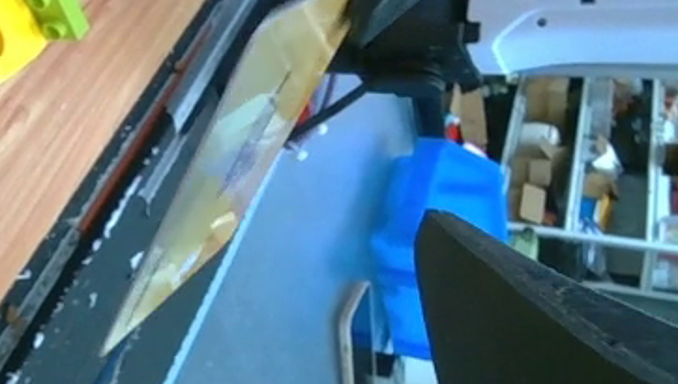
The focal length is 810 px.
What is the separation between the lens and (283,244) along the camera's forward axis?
64.9 centimetres

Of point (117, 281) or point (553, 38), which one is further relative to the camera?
point (553, 38)

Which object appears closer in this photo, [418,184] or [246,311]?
[246,311]

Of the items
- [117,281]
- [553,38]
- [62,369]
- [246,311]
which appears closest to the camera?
[62,369]

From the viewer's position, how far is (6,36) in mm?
302

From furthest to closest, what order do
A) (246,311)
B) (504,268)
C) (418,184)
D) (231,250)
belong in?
(418,184) > (246,311) > (231,250) > (504,268)

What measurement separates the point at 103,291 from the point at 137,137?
87 millimetres

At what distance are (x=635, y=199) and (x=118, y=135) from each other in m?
4.795

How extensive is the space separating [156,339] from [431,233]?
35.5 centimetres

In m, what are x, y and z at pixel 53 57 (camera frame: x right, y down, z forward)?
(-0.131, -0.062, 0.355)

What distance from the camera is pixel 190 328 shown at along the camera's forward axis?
0.509 metres

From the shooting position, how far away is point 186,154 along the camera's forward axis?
49.0 cm

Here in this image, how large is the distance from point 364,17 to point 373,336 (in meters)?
0.744

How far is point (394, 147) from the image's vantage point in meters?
0.934

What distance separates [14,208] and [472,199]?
67.4 centimetres

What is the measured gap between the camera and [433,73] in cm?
54.0

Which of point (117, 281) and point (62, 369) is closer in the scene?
point (62, 369)

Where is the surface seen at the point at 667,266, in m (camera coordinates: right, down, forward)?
(1.713, 0.385, 4.717)

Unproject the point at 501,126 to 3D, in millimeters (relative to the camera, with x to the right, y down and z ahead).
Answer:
(960, -410, 5178)

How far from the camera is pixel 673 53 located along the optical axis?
478 millimetres

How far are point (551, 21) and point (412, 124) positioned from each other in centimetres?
50.4

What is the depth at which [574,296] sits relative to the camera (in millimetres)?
108

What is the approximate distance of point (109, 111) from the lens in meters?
0.405
